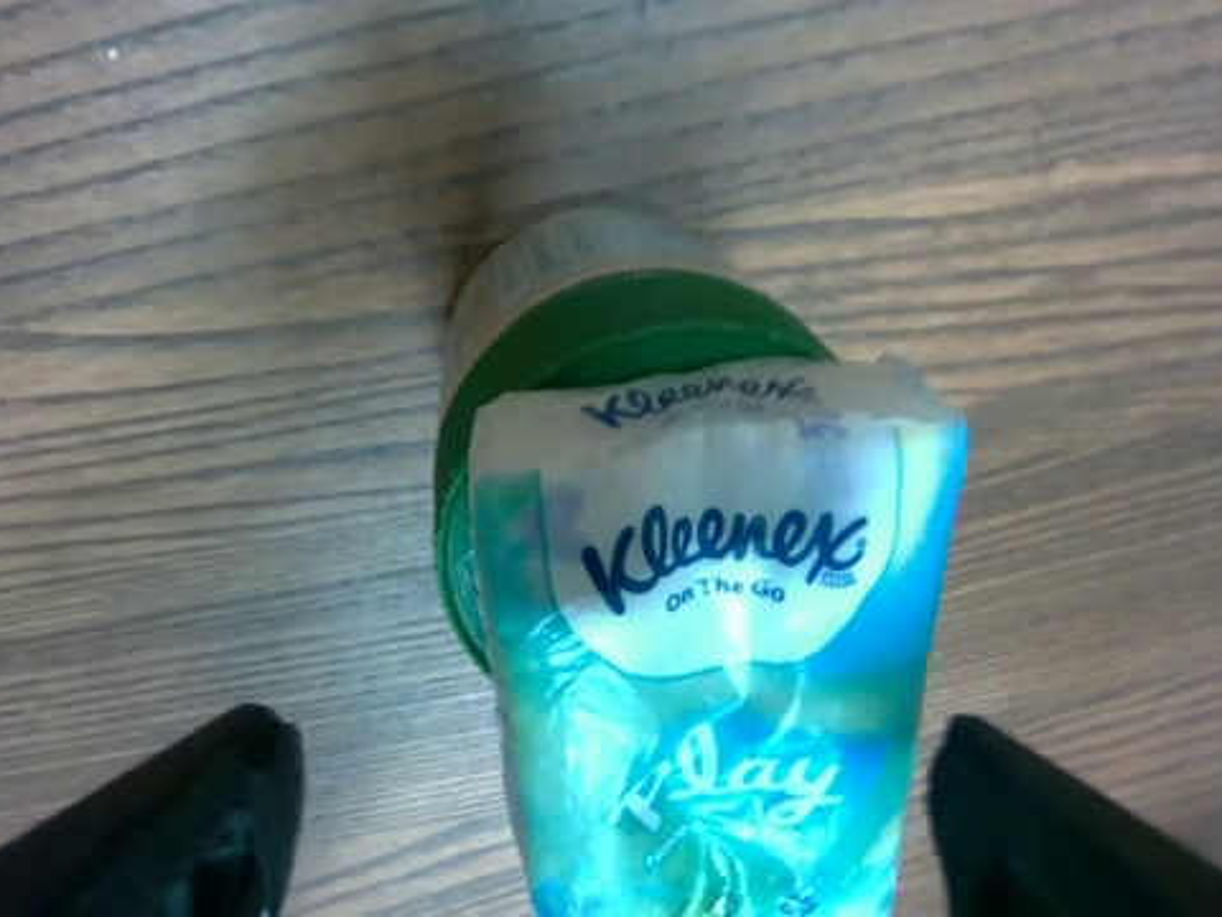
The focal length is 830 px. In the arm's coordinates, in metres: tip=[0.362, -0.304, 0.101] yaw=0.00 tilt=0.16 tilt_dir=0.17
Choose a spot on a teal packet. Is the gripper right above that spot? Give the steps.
Teal packet: pixel (716, 505)
Going straight down, the gripper lands at: (594, 753)
Offset right in the picture: about 0.013 m
Offset up in the picture: about 0.030 m
Picture right, in the arm's axes = (cos(yaw), sin(yaw)) = (cos(0.00), sin(0.00)) = (1.000, 0.000)
Picture up, in the arm's axes = (-sin(yaw), cos(yaw)) = (0.000, 1.000)
Move = offset right * picture right + offset up * picture up = 0.013 * (1.000, 0.000) + 0.030 * (0.000, 1.000) = (0.013, 0.030) m
Goal = tip + move = (0.362, -0.304) + (0.013, 0.030) = (0.375, -0.274) m
Length of the move = sqrt(0.013^2 + 0.030^2) = 0.033 m
Lined up (within 0.02 m)? 0.033 >= 0.02, so no
